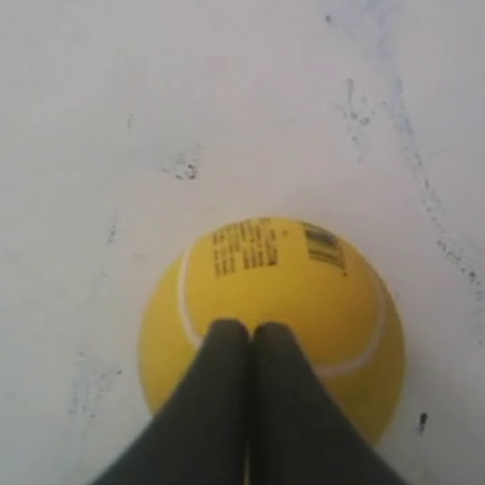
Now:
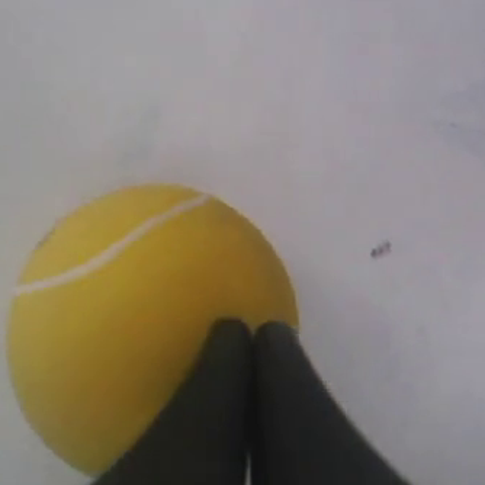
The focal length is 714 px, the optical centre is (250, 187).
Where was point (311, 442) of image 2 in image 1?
on the gripper
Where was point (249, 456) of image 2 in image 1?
on the gripper
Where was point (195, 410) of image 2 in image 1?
on the gripper
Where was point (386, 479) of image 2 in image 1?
on the gripper
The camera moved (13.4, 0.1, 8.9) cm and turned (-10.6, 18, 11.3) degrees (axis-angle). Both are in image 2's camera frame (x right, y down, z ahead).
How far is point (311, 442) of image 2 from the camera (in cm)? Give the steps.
Same point in image 1: it moves with the camera, so can't triangulate
Estimated depth ≈ 8.1 cm
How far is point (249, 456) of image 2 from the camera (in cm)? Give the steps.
Same point in image 1: it moves with the camera, so can't triangulate
Estimated depth ≈ 9.9 cm
